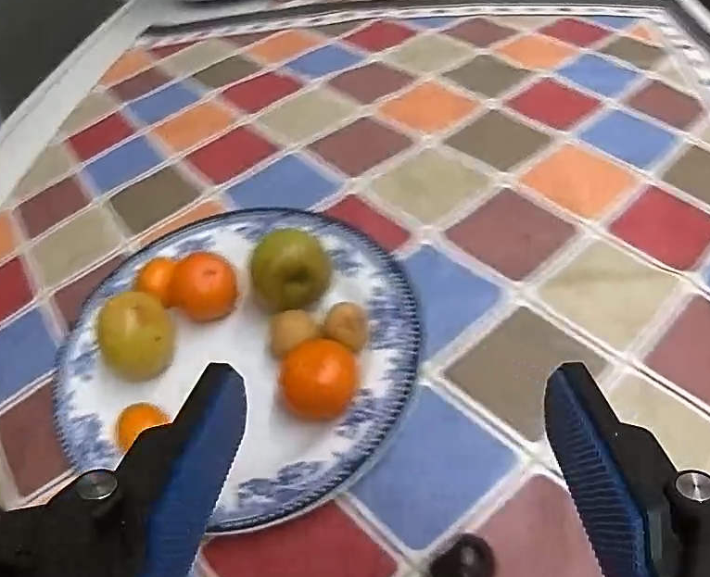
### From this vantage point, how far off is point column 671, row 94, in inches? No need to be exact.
17 inches.

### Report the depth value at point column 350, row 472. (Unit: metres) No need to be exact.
0.25 metres.

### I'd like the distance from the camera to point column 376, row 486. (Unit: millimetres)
260 millimetres.

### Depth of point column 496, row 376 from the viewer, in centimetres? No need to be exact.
29 centimetres.

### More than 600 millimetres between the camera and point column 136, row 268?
No.

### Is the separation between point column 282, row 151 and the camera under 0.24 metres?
No.

